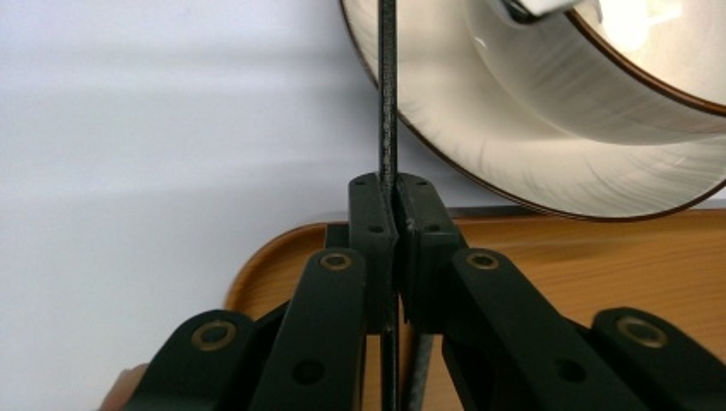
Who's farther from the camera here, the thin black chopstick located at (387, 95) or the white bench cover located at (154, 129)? white bench cover
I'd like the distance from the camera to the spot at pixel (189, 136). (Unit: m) 0.132
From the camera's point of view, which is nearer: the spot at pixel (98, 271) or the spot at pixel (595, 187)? spot at pixel (98, 271)
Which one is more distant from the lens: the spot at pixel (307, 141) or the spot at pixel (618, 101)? spot at pixel (307, 141)
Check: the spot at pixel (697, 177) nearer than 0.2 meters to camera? yes
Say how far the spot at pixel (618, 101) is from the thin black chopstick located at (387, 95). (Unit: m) 0.057
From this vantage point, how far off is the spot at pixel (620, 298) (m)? 0.145
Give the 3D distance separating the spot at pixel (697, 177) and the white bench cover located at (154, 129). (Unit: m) 0.195
